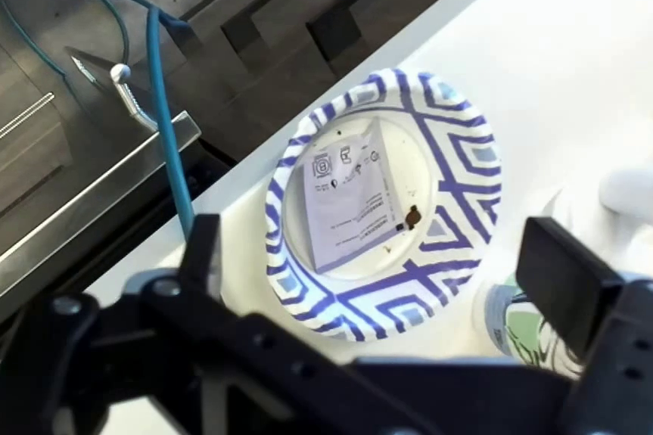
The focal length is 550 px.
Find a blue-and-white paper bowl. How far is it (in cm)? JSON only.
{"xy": [362, 309], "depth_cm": 31.5}
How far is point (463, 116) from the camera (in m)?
0.289
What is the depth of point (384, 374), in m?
0.092
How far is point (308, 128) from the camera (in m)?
0.254
